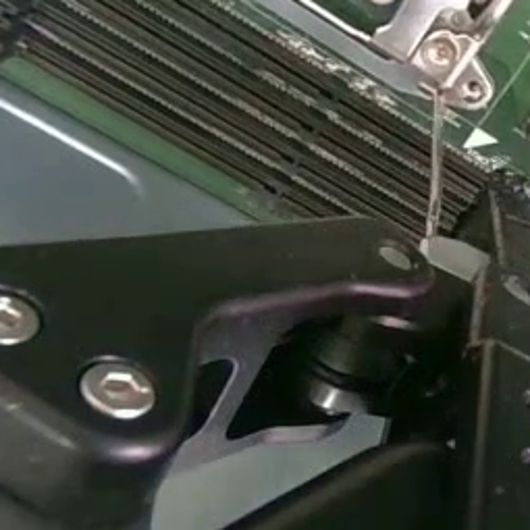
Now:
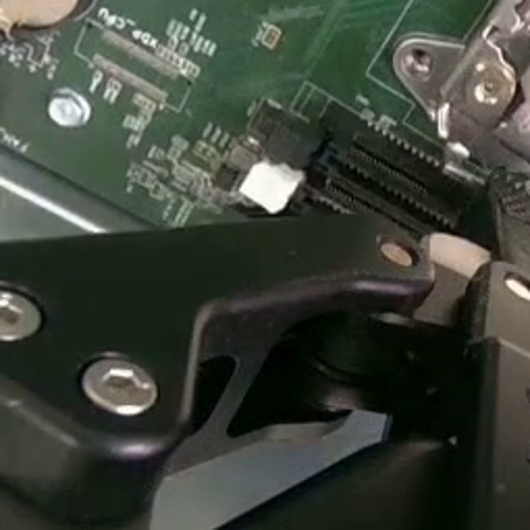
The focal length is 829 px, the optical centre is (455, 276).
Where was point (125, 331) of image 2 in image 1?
on the gripper
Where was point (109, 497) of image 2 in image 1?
on the gripper
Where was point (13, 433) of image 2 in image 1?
on the gripper
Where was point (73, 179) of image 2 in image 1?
out of view
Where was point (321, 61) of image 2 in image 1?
out of view
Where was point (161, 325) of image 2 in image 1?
on the gripper
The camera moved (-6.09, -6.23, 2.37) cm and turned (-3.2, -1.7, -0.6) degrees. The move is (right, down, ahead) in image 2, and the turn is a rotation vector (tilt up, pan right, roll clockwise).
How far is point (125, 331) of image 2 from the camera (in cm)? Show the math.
Same point in image 1: it moves with the camera, so can't triangulate
Estimated depth ≈ 7.6 cm
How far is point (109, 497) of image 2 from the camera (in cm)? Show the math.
Same point in image 1: it moves with the camera, so can't triangulate
Estimated depth ≈ 6.8 cm
